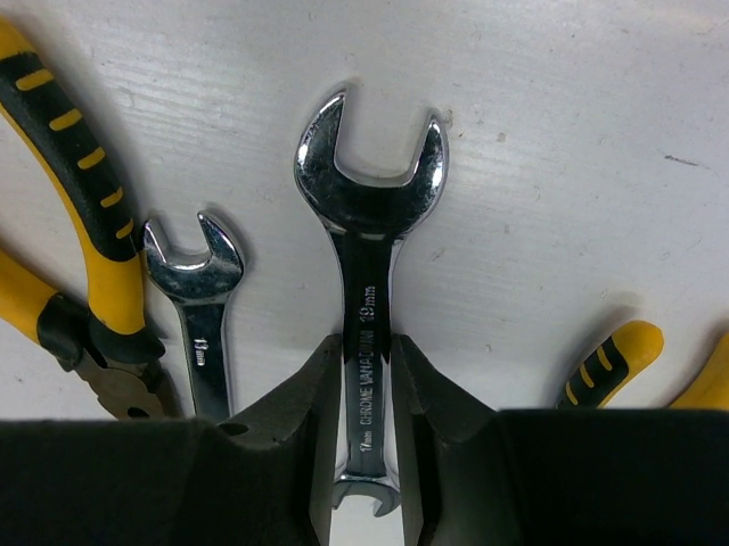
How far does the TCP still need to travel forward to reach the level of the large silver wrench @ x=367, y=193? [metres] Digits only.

0.010

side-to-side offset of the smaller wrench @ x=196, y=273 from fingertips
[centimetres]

4.8 to the left

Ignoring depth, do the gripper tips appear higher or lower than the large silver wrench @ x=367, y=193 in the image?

lower

